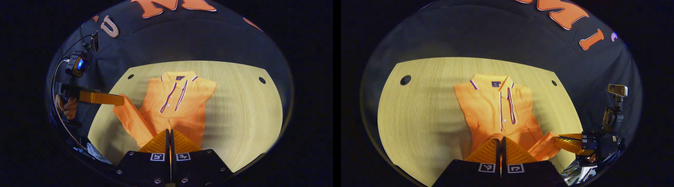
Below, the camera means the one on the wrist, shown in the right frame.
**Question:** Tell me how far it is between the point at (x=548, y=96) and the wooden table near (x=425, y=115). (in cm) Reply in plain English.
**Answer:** Straight-line distance, the point at (x=548, y=96) to the wooden table near (x=425, y=115): 59.7 centimetres.

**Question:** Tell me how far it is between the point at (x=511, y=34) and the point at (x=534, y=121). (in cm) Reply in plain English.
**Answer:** Straight-line distance, the point at (x=511, y=34) to the point at (x=534, y=121): 42.3 centimetres.

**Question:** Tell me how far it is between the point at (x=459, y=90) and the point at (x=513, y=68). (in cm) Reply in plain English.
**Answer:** Straight-line distance, the point at (x=459, y=90) to the point at (x=513, y=68): 34.5 centimetres.

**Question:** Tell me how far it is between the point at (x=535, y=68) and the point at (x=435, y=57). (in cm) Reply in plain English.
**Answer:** Straight-line distance, the point at (x=535, y=68) to the point at (x=435, y=57): 65.2 centimetres.

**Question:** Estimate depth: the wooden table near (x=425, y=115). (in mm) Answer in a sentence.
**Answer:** From where the picture was taken, the wooden table near (x=425, y=115) is about 203 millimetres away.

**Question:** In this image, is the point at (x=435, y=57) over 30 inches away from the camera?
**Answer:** no

